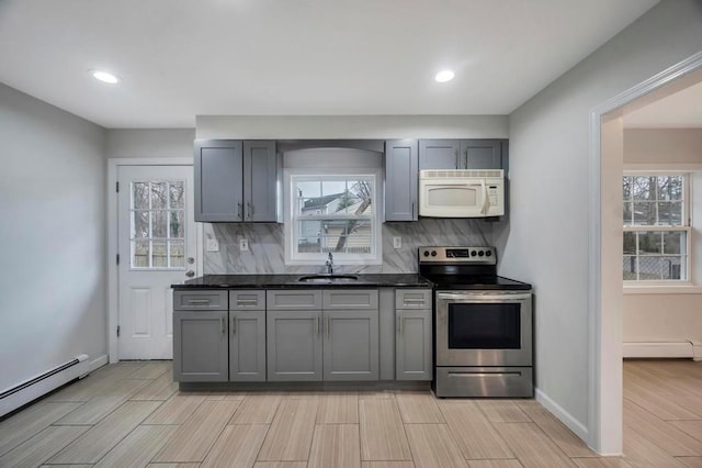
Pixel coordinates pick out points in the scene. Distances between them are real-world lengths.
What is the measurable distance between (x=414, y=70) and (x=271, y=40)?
0.97 m

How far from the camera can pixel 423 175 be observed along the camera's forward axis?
9.55 feet

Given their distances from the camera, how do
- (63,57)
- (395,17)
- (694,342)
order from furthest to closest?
(694,342) → (63,57) → (395,17)

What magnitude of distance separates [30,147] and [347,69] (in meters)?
2.64

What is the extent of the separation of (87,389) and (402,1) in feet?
12.4

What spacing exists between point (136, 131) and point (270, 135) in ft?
5.16

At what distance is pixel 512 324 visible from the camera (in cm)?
257

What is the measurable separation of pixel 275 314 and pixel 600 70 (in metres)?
2.83

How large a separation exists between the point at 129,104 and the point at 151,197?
3.21 feet

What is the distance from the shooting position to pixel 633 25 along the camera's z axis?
5.47 feet

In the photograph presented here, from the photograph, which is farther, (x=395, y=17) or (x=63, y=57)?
(x=63, y=57)

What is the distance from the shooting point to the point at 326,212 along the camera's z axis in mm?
3322

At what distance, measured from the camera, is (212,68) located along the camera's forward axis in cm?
214

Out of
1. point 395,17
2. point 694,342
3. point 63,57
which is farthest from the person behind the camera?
point 694,342

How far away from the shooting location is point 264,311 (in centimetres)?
266

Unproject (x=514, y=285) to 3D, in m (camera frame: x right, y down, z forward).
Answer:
(1.35, 0.42, 2.58)

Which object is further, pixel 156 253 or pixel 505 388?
pixel 156 253

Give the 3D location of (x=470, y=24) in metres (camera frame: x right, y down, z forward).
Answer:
(0.65, -1.13, 1.70)

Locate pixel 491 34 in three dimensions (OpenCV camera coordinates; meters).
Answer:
(0.80, -1.13, 1.78)

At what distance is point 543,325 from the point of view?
2.46 meters

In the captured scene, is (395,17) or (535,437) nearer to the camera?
(395,17)

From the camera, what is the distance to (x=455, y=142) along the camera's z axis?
9.78ft

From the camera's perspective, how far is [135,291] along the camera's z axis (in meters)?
3.33
